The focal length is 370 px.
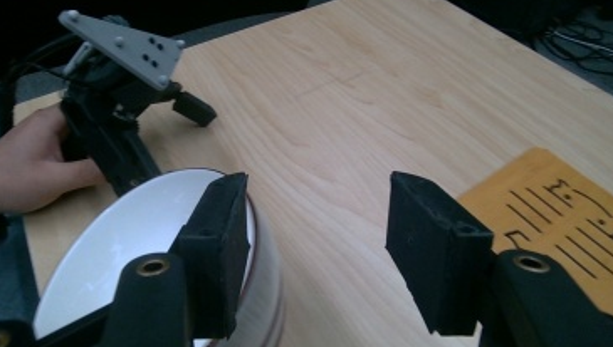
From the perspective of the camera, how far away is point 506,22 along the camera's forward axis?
1.587 m

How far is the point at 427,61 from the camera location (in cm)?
46.4

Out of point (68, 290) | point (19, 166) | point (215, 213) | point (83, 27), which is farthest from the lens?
point (19, 166)

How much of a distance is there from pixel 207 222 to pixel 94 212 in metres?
0.287

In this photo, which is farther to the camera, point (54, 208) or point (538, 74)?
point (538, 74)

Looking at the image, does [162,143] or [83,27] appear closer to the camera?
[83,27]

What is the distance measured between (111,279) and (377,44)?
41.7 centimetres

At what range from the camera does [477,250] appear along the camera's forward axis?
0.072m

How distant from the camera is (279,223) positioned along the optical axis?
0.318 m

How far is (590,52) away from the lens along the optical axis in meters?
1.598

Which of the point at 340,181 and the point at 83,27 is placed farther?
the point at 340,181

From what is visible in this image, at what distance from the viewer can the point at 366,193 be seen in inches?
13.34

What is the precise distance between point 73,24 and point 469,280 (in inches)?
10.25

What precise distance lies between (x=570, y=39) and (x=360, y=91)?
1.676 m

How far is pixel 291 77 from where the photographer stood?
43.5 centimetres

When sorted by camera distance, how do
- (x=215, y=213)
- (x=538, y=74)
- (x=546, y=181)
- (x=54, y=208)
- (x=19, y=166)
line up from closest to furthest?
(x=215, y=213) < (x=19, y=166) < (x=54, y=208) < (x=546, y=181) < (x=538, y=74)

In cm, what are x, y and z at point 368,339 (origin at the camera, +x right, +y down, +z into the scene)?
(4.4, 12.0, 26.3)

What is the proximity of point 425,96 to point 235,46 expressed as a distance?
24.4 centimetres

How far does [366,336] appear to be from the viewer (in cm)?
26.4

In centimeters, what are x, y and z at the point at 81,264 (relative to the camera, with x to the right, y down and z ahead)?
(-12.0, 4.9, 18.8)

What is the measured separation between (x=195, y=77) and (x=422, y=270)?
0.405 metres

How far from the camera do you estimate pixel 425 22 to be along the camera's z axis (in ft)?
1.694

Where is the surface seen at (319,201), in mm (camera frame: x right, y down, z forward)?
(12, 26, 332)
